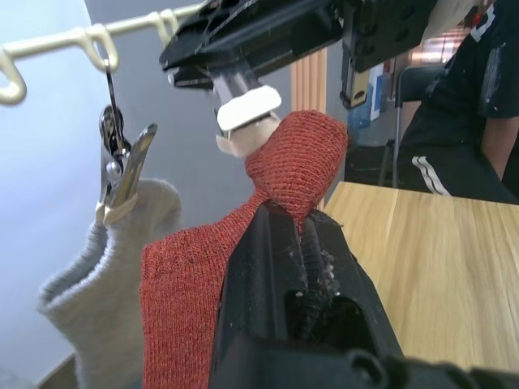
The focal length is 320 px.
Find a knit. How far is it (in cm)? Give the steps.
Location: (293, 169)
Edge pixels: (144, 368), (301, 112)
Size in pixels = √((301 - 144)² + (368 - 112)²) = 300 px
Actual size ≈ 9.1 cm
Distance from the camera = focal length × actual size / size in pixels = 320 × 9.1 / 300 = 9.7 cm
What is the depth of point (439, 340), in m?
0.29
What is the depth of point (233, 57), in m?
0.11
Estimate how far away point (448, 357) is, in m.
0.27
